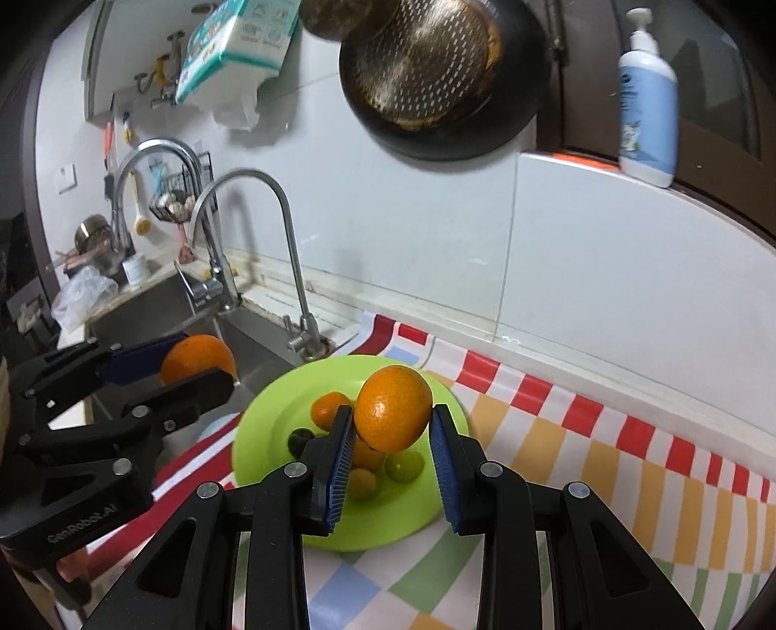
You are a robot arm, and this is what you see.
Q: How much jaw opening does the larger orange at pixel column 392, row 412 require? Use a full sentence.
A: In reality, the larger orange at pixel column 392, row 412 is 29 mm wide.
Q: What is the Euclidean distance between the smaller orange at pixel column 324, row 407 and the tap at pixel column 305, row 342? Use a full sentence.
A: The distance from the smaller orange at pixel column 324, row 407 to the tap at pixel column 305, row 342 is 146 mm.
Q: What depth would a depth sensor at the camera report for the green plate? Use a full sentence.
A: The green plate lies at roughly 202 mm from the camera.
